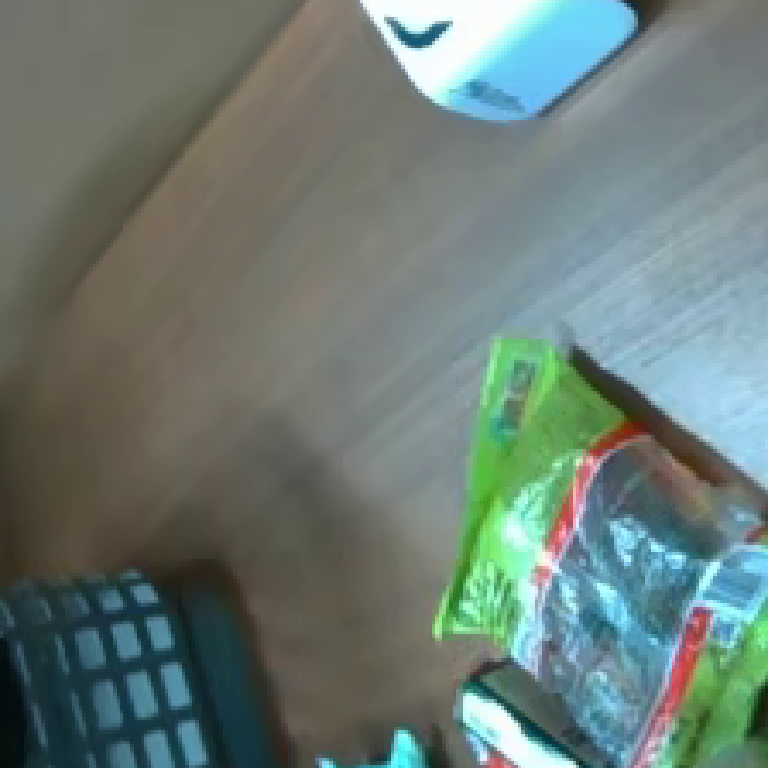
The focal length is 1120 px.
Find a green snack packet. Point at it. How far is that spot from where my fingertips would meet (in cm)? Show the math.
Where the fingertips would meet: pixel (549, 704), depth ≈ 9.5 cm
Green snack packet: pixel (636, 588), depth ≈ 42.6 cm
Forward = object depth − fingertip depth = 42.6 − 9.5 = 33.1 cm
Right of the fingertips ≈ 3.2 cm
Down from the fingertips ≈ 7.7 cm
Distance = √(forward² + right² + down²) = √(33.1² + 3.2² + 7.7²) = 34.1 cm
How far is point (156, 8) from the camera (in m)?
0.600
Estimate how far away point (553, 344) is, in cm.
50.4
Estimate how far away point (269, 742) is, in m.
0.689
